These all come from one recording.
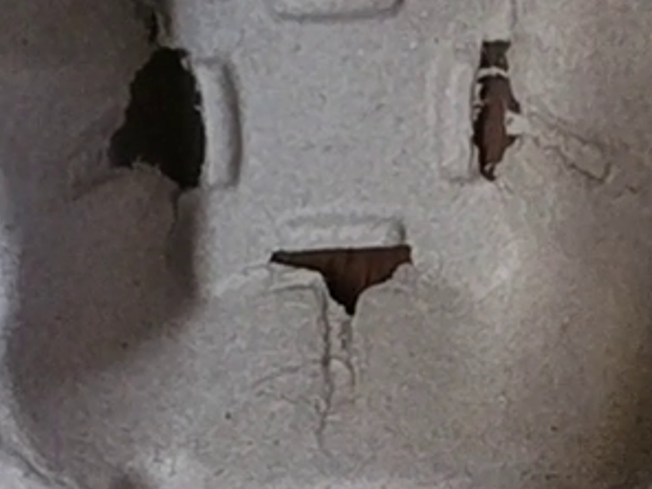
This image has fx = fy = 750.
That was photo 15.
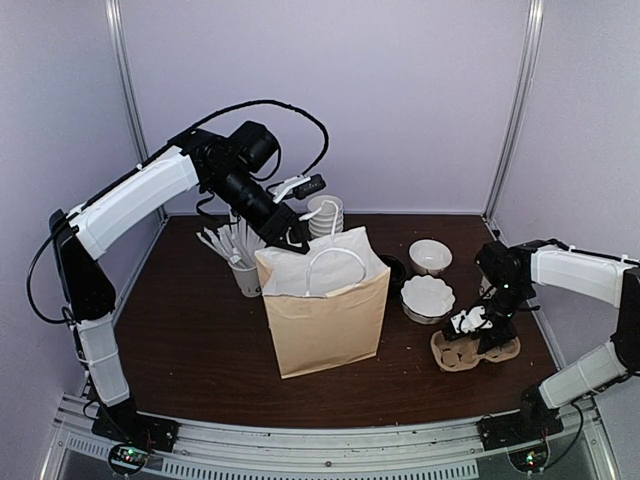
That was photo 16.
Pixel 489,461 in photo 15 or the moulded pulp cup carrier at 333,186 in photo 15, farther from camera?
The moulded pulp cup carrier at 333,186 in photo 15
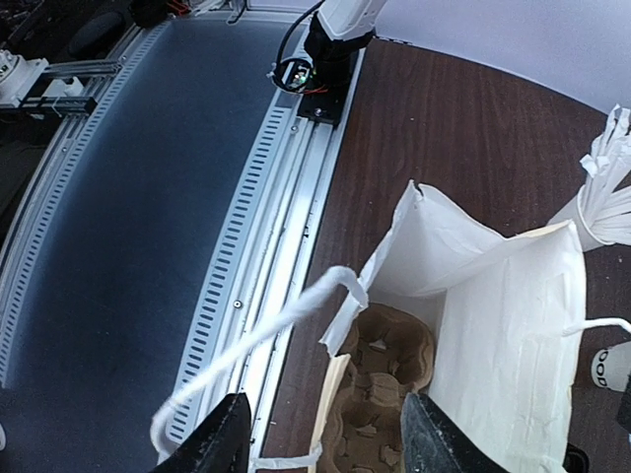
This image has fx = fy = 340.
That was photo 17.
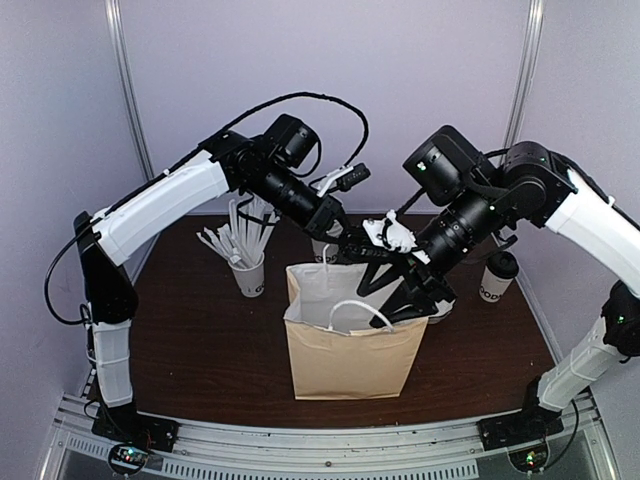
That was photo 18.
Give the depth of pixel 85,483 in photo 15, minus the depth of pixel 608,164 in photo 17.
-0.156 meters
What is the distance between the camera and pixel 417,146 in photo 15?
0.111 meters
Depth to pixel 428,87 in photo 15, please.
0.108 meters
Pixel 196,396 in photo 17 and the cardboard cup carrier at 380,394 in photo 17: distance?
0.232 meters
